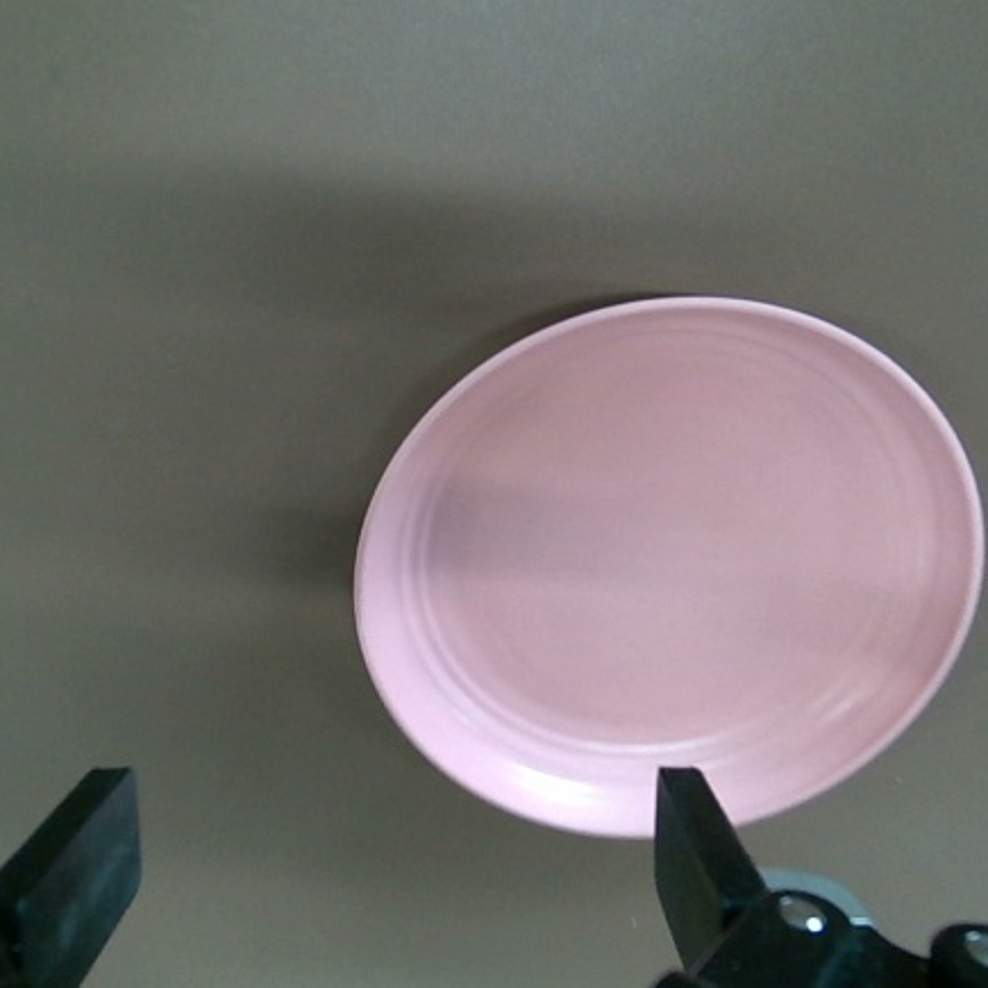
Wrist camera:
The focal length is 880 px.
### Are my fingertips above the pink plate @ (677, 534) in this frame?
No.

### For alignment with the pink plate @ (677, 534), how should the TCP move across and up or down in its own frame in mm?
Jog 85 millimetres to the right and 24 millimetres up.

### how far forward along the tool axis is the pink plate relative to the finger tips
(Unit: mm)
133 millimetres in the pointing direction.

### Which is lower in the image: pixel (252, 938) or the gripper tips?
Pixel (252, 938) is lower in the image.

